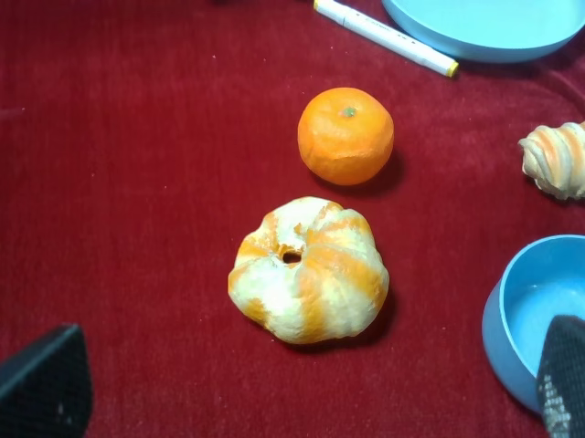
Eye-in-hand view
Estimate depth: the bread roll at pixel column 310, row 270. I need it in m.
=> 0.348 meters
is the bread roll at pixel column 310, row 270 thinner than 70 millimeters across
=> no
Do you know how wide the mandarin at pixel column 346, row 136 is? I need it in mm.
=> 71 millimeters
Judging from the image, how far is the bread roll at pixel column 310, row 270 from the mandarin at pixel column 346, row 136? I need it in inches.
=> 4.2 inches
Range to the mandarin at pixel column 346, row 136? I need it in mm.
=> 396 millimeters
